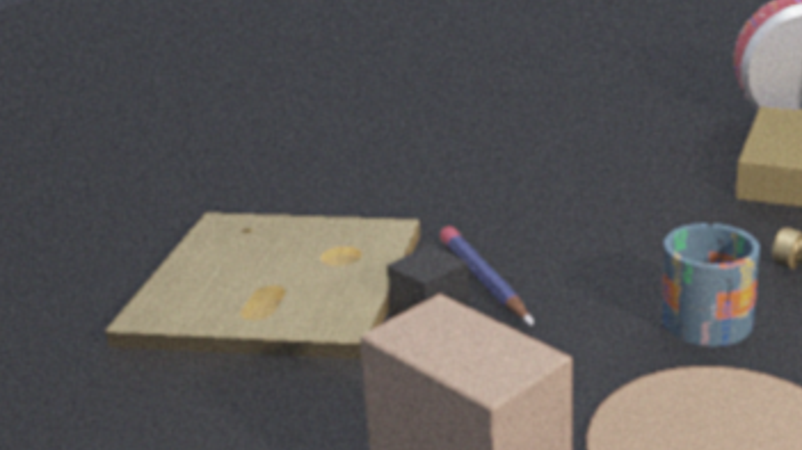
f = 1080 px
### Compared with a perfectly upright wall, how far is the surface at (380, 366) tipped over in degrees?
0

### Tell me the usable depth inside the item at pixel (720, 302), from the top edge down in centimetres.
4

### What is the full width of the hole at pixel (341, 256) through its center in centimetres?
2

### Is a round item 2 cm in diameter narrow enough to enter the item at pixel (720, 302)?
Yes.

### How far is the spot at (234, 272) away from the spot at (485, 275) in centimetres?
13

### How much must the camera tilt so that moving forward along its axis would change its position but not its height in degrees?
26

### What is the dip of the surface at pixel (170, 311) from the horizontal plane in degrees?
0

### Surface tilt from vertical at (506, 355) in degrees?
90

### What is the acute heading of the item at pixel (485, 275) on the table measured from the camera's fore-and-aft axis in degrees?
18

